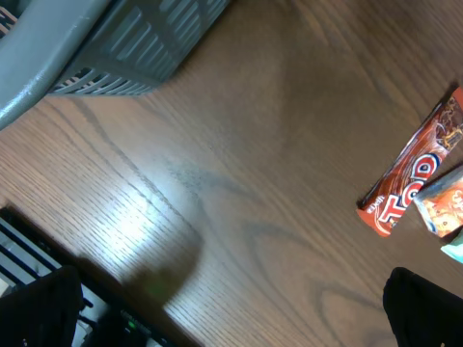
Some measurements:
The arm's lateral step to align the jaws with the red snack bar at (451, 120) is 0.24 m right.
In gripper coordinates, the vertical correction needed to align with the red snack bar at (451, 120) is 0.02 m down.
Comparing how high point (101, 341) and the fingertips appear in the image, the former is lower.
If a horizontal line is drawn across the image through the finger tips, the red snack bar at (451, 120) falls above it.
